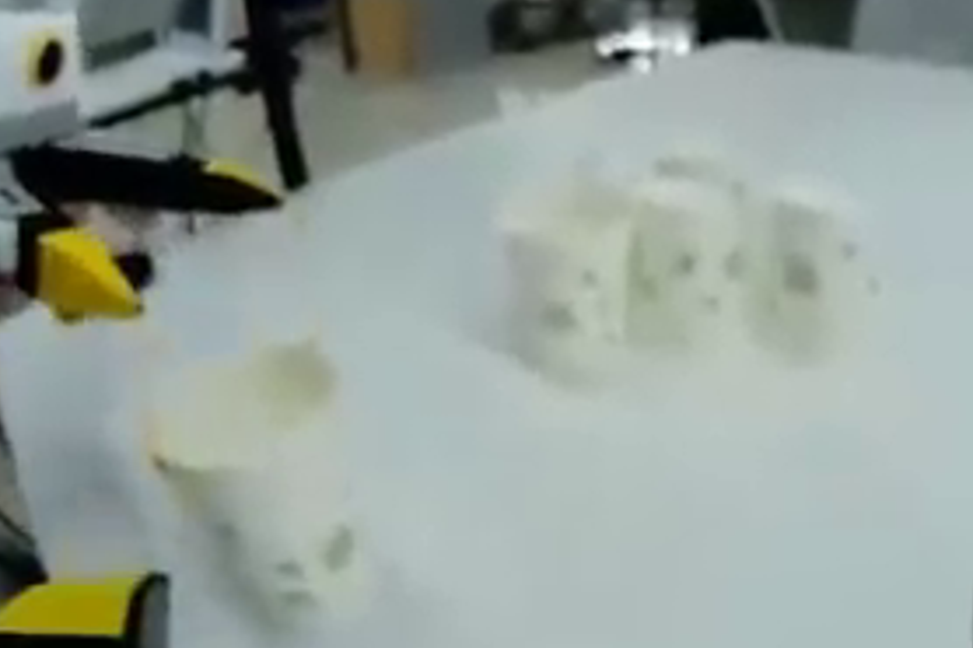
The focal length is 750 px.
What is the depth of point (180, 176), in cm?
34.7
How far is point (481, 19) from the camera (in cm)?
526.2
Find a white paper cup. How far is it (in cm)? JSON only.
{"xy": [568, 239], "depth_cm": 35.9}
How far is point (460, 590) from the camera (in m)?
0.262
